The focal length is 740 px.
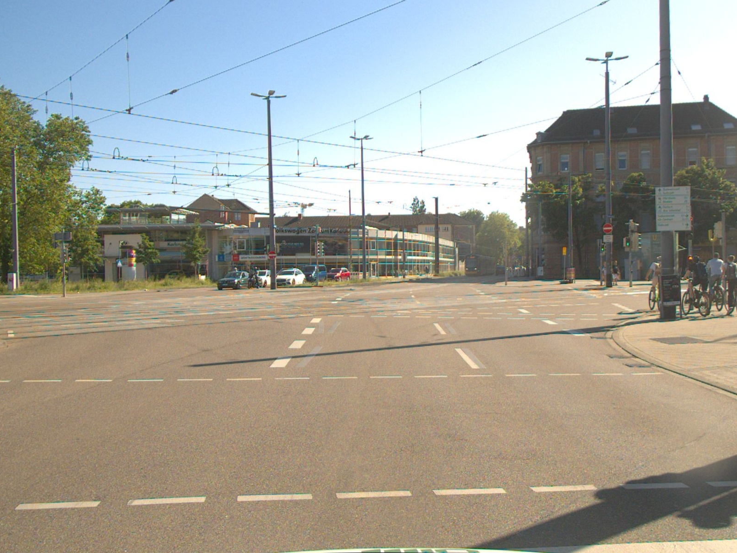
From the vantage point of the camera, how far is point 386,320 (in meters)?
21.7

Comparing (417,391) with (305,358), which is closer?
(417,391)

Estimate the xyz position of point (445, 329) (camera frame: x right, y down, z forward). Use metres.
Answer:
(1.99, 1.29, 19.14)

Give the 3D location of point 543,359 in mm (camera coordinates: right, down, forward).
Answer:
(3138, 1414, 13313)

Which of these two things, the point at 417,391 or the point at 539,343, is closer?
the point at 417,391

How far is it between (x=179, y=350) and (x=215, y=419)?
7.00 metres

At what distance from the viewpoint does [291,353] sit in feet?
46.4

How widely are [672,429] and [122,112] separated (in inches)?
675

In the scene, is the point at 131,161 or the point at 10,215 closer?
the point at 131,161

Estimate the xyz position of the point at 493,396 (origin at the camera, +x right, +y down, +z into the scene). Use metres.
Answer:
(1.57, 1.43, 9.31)

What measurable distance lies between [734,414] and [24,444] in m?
7.31

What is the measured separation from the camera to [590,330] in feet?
62.6

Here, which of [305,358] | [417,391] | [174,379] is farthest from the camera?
[305,358]

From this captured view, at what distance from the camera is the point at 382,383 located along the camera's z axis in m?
10.4

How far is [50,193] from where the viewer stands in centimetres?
7494

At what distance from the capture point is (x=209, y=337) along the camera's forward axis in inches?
676

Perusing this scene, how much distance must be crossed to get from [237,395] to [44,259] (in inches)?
3016

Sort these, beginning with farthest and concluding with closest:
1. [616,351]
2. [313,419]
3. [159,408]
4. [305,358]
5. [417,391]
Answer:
[616,351]
[305,358]
[417,391]
[159,408]
[313,419]

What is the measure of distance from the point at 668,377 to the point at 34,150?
219ft

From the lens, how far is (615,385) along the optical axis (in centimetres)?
1026

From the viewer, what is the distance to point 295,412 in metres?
8.23

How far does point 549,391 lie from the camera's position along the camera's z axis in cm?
971

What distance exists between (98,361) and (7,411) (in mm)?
4684
